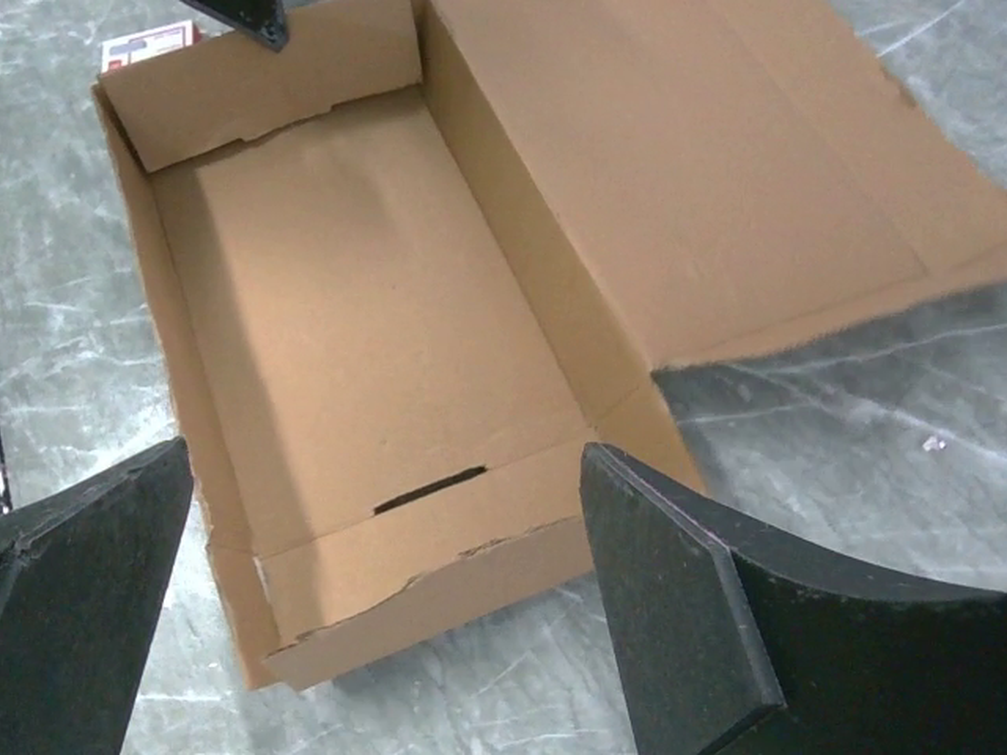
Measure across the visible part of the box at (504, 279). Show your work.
Actual size ≈ 40.5 cm
Edges: (171, 391), (941, 133)
Apparent size = sqrt((941 - 171)^2 + (391 - 133)^2) = 812 px
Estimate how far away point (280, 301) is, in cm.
39.4
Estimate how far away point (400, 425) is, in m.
0.362
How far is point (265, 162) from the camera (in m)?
0.428
